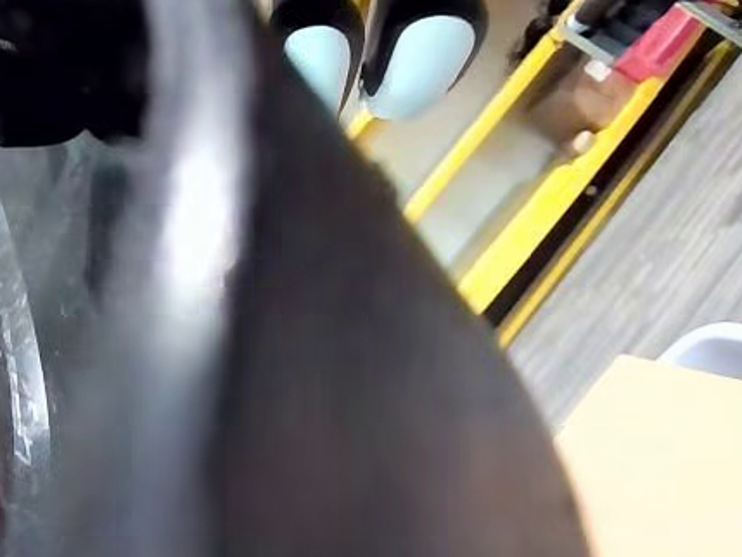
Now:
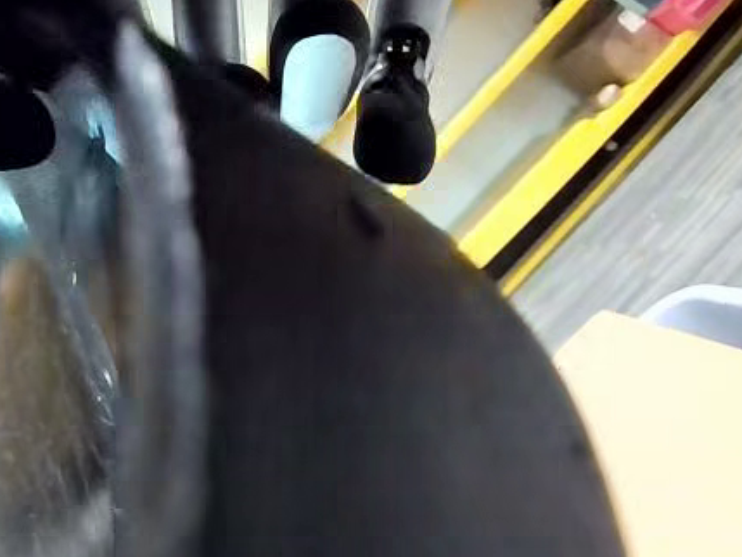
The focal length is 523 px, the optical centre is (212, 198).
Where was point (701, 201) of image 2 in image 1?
[687, 240]
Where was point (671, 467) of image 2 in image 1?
[726, 519]
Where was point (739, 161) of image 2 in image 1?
[719, 199]
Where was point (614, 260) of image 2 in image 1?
[609, 303]
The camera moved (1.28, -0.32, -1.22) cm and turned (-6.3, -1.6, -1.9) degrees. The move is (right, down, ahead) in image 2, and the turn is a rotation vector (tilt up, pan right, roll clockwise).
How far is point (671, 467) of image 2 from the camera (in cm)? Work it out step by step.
Match in image 1: (726, 519)
Lens distortion: too large to triangulate
Depth by eye ≈ 26.5 cm
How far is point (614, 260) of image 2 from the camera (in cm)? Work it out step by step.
Match in image 1: (609, 303)
Lens distortion: small
Without the rotation = (609, 303) rotated by (6.3, 1.6, 1.9) degrees = (623, 259)
Parallax in x = 623 − 614 = 9 px, too small to triangulate
Depth by eye ≈ 151.3 cm
